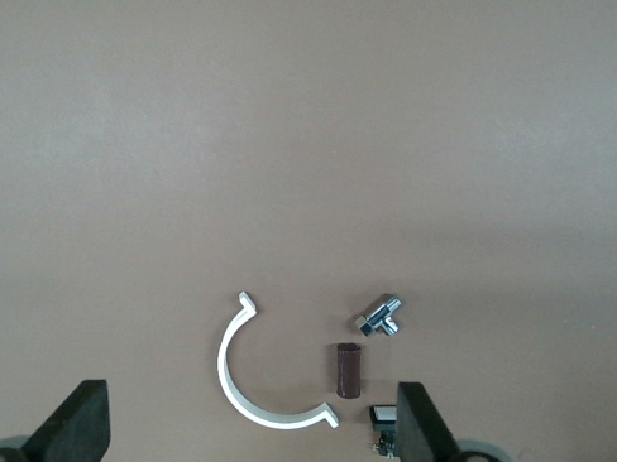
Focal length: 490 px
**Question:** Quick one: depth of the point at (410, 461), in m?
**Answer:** 0.137 metres

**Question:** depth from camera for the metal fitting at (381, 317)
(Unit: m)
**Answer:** 0.598 metres

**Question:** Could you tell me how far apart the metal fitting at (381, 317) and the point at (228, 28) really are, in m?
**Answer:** 0.389 metres

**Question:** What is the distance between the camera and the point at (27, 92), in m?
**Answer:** 0.563 metres

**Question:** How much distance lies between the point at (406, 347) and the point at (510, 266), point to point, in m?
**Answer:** 0.162 metres

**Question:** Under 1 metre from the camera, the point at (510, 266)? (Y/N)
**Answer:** Y

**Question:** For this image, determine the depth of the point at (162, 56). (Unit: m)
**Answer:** 0.566 metres

